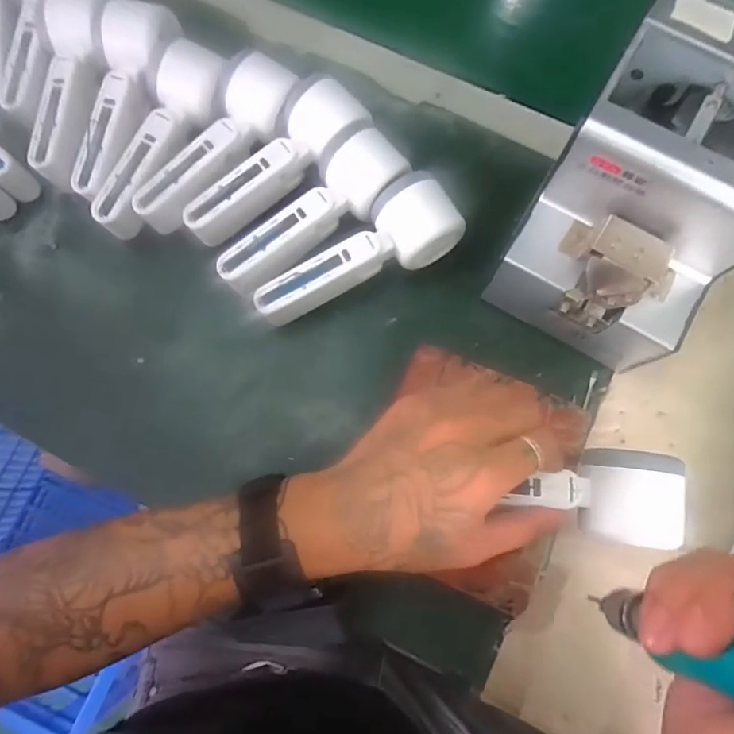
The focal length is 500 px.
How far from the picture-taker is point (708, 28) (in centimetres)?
28.3

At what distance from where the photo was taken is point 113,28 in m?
0.39

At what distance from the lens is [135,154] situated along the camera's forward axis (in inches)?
15.05

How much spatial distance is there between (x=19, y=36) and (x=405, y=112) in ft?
1.05

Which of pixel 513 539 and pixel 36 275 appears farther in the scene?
pixel 36 275

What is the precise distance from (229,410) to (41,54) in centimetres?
32.3

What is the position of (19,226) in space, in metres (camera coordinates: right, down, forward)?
(-0.287, -0.116, 0.413)

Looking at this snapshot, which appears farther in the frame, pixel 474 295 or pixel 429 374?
pixel 474 295

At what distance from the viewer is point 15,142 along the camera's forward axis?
38.0 cm

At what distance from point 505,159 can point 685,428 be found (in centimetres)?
25.5

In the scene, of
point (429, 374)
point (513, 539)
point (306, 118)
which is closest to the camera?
point (513, 539)

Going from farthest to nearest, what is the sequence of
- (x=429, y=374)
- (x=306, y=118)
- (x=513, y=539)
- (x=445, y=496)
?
(x=306, y=118), (x=429, y=374), (x=513, y=539), (x=445, y=496)

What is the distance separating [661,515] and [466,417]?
13.7 centimetres

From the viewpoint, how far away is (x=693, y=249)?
31.1 centimetres

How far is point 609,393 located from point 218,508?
0.968 ft

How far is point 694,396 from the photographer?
0.38m

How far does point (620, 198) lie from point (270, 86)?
271mm

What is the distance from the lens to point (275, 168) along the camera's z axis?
382 millimetres

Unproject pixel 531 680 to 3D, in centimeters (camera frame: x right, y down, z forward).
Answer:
(11.2, 21.3, 34.0)

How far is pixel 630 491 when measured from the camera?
0.975ft

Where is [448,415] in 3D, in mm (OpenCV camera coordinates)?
(44, 26, 270)

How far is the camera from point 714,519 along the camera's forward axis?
1.190 feet
